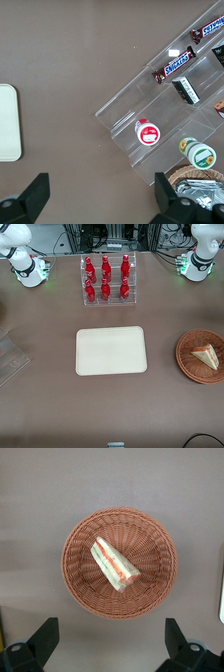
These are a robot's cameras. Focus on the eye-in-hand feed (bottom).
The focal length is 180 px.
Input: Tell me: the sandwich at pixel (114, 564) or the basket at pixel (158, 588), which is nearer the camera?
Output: It's the sandwich.
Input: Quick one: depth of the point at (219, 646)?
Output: Roughly 54.7 cm.
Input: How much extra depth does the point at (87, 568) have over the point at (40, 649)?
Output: 38.9 cm, approximately.
